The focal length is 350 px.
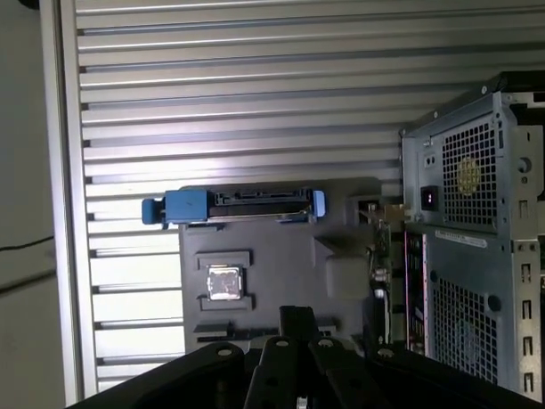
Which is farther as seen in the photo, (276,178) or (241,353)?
(276,178)

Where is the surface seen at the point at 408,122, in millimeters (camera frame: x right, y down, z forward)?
(146, -88, 379)

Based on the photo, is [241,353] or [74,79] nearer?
[241,353]

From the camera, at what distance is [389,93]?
0.380 meters

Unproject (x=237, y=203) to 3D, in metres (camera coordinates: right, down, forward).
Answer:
(-0.022, -0.001, 0.225)

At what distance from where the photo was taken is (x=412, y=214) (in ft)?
1.210

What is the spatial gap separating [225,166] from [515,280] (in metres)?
0.273

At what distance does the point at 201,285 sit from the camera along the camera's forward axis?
367mm

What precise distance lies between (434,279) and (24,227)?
1298 millimetres

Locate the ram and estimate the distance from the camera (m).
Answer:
[378, 250], 0.315 m

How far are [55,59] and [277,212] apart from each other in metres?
0.324

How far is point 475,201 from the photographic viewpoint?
0.873 ft

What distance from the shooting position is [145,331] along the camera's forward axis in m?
0.378

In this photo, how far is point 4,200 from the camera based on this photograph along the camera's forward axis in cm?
116.5

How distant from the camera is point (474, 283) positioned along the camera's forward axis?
0.249 metres

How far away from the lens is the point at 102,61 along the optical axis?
378 mm

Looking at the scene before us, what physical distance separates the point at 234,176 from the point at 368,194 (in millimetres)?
144

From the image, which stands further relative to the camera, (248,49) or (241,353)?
(248,49)
